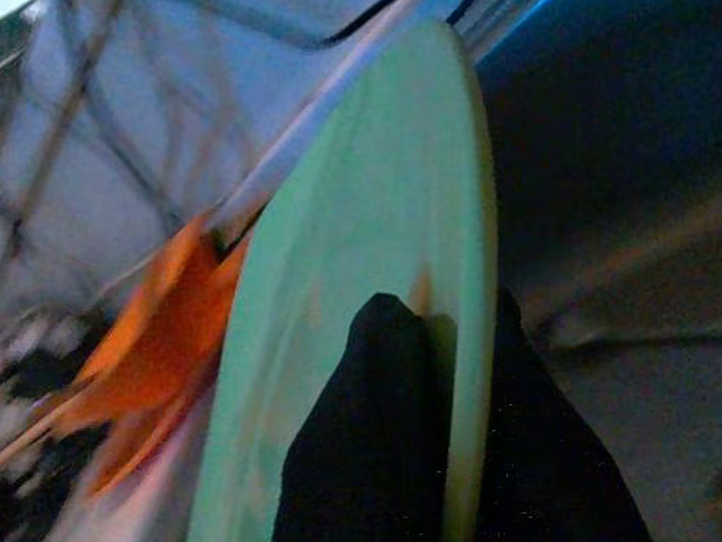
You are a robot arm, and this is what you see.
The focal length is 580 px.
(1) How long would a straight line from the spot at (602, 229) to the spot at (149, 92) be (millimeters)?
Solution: around 386mm
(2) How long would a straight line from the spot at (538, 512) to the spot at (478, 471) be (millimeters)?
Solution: around 8mm
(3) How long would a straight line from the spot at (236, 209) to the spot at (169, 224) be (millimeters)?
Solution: around 91mm
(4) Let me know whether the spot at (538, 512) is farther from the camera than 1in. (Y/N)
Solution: Y
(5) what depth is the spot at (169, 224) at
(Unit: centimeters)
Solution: around 62.1cm
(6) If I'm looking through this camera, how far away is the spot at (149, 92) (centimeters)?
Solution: around 49.5cm
